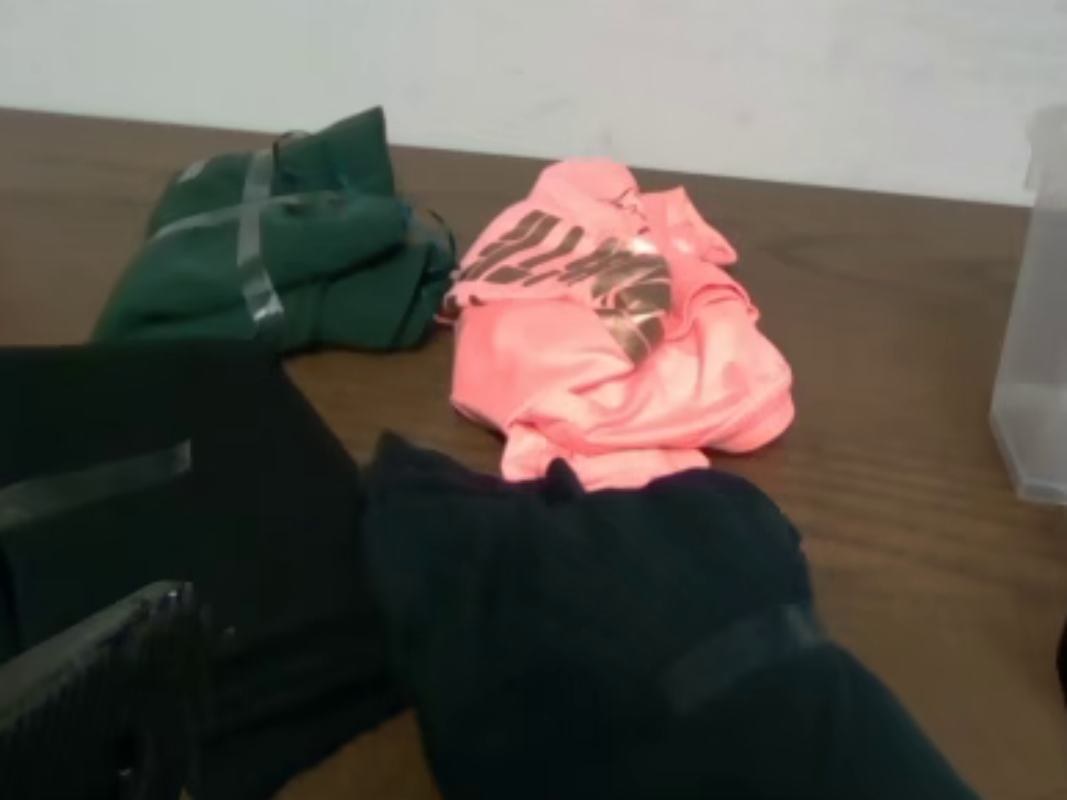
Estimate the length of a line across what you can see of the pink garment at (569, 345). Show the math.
True size ≈ 13.2 cm
Endpoints: (453, 400), (725, 273)
Apparent size = sqrt((725 - 453)^2 + (400 - 273)^2) = 300 px
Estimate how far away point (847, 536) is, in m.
0.334
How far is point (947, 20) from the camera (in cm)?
55.1
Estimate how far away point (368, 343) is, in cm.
40.3
